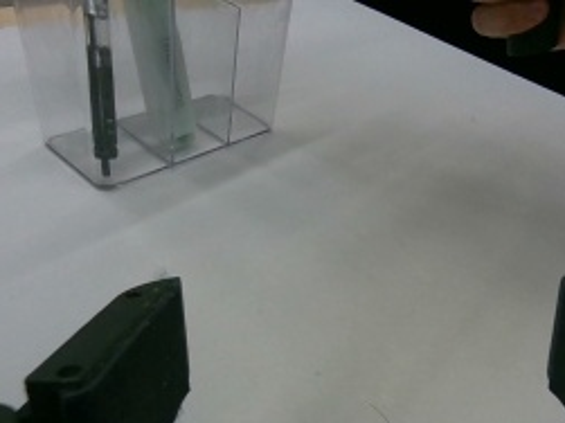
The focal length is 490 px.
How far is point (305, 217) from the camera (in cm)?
26.5
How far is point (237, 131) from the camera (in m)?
0.299
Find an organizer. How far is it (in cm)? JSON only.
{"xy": [156, 70], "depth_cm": 22.7}
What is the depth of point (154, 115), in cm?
24.2
